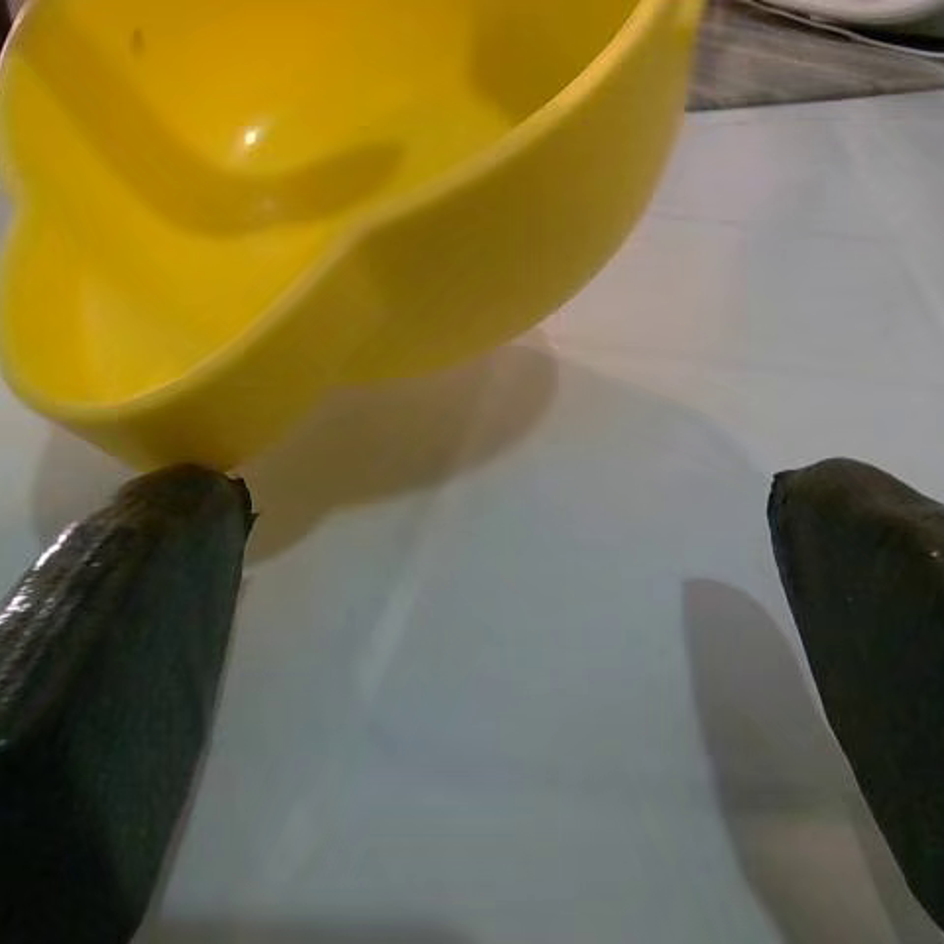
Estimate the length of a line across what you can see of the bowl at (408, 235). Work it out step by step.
True size ≈ 8.5 cm
Endpoints: (8, 235), (626, 235)
Size in pixels = 626 − 8 = 618 px
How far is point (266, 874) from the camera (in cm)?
8.3
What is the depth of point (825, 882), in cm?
8.5
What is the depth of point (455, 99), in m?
0.168
